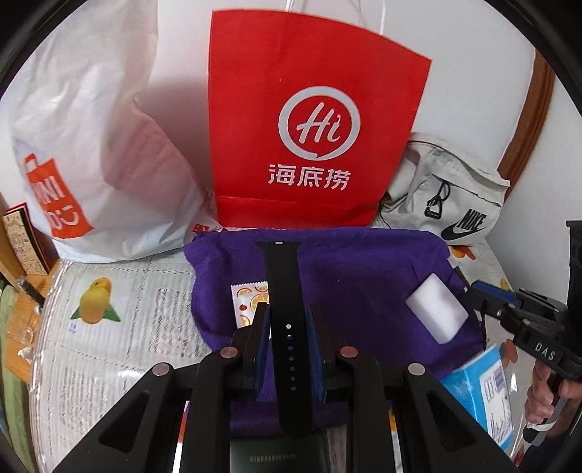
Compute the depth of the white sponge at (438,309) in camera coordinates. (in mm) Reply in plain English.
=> It's roughly 220 mm from the lens.
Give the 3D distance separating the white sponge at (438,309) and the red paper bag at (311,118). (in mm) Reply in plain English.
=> 258 mm or so.
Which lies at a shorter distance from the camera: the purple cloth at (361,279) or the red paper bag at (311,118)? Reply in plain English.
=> The red paper bag.
